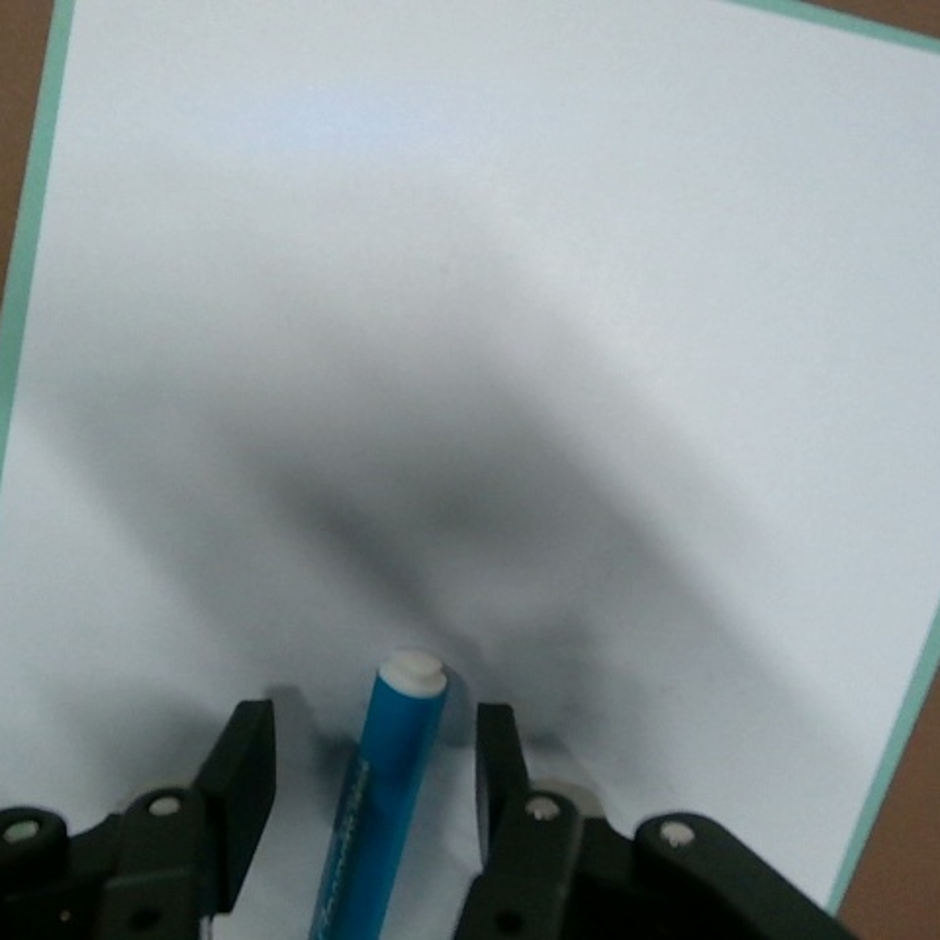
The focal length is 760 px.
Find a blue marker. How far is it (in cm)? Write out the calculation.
Pixel: (410, 690)
Opposite edges: (343, 789), (411, 807)
Apparent size = √((411 − 343)² + (807 − 789)²) = 70 px
Real size ≈ 1.6 cm
Depth = focal length × real size / apparent size = 760 × 1.6 / 70 = 17.4 cm
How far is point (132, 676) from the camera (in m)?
0.18
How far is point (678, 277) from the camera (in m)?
0.16
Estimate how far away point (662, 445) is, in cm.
16.4
